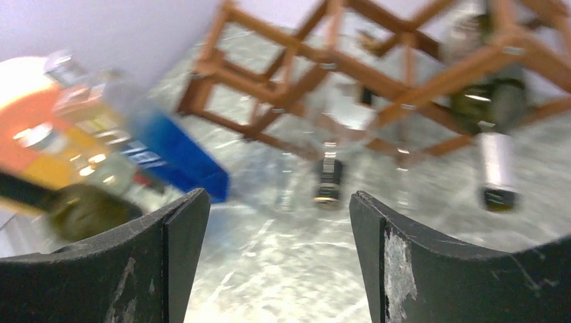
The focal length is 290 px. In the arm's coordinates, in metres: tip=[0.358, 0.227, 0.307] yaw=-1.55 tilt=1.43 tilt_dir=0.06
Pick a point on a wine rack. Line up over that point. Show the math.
Wine rack: at (514, 45)
Going straight down, the gripper lands at: (348, 285)
Error right in the image ≈ 0.174 m
Error up in the image ≈ 0.138 m
Image right, in the arm's axes = (cos(yaw), sin(yaw)) = (cos(-1.55), sin(-1.55)) = (0.021, -1.000)
Image up, in the arm's axes = (-sin(yaw), cos(yaw)) = (1.000, 0.021)
Move = error right * image right + error up * image up = 0.174 * (0.021, -1.000) + 0.138 * (1.000, 0.021) = (0.142, -0.171) m
New position = tip + move = (0.358, 0.227) + (0.142, -0.171) = (0.500, 0.056) m
Distance to move = sqrt(0.142^2 + (-0.171)^2) = 0.222 m
Lined up to begin with (within 0.02 m)? 0.222 >= 0.02, so no
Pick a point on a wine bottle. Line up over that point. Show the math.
Wine bottle: at (84, 211)
Going straight down, the gripper lands at: (348, 285)
Error right in the image ≈ -0.273 m
Error up in the image ≈ 0.061 m
Image right, in the arm's axes = (cos(yaw), sin(yaw)) = (cos(-1.55), sin(-1.55)) = (0.021, -1.000)
Image up, in the arm's axes = (-sin(yaw), cos(yaw)) = (1.000, 0.021)
Move = error right * image right + error up * image up = -0.273 * (0.021, -1.000) + 0.061 * (1.000, 0.021) = (0.055, 0.274) m
New position = tip + move = (0.358, 0.227) + (0.055, 0.274) = (0.413, 0.501) m
Distance to move = sqrt(0.055^2 + 0.274^2) = 0.279 m
Lined up to begin with (within 0.02 m)? 0.279 >= 0.02, so no
